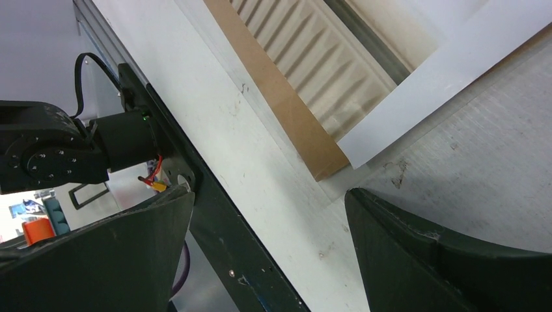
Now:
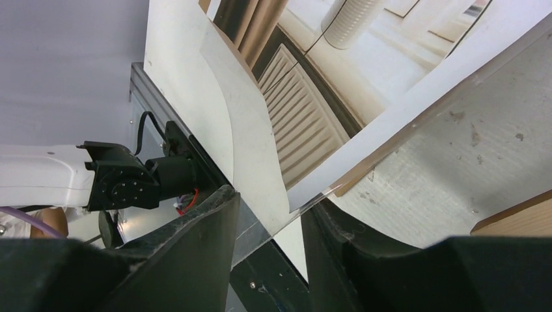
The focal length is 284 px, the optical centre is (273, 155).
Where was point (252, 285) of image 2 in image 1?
[232, 273]
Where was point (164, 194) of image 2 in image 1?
[115, 163]
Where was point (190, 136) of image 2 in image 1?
[147, 86]
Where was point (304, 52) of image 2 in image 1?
out of view
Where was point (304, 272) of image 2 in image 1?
[291, 276]
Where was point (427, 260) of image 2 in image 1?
on the gripper
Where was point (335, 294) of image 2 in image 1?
on the gripper
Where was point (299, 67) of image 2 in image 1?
out of view
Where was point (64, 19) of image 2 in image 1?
out of view
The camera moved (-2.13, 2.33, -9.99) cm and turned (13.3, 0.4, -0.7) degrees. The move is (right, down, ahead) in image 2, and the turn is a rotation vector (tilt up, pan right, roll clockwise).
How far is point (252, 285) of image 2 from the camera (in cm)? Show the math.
Same point in image 1: (232, 273)
Lens distortion: small
With the camera's turn undone = (232, 273) rotated by (-13.3, -0.4, 0.7) degrees = (222, 360)
Shift in y = 360 − 285 = 75 px
Pixels from centre = 360 − 155 = 205 px
Depth = (focal length × move down − pixels from centre × move ahead) ÷ shift = (284 × 2.33 − 205 × (-9.99)) ÷ 75 = (661.72 − (-2047.95)) ÷ 75 = 2709.67 ÷ 75 = 36.1 cm
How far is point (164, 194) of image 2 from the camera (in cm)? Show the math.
Same point in image 1: (115, 163)
Lens distortion: small
With the camera's turn undone = (115, 163) rotated by (-13.3, -0.4, 0.7) degrees = (107, 229)
Shift in x = 107 − 164 = -57 px
Pixels from centre = 107 − 273 = -166 px
Depth = (focal length × move right − pixels from centre × move ahead) ÷ shift = (284 × (-2.13) − (-166) × (-9.99)) ÷ (-57) = (-604.92 − 1658.34) ÷ (-57) = -2263.26 ÷ (-57) = 39.7 cm
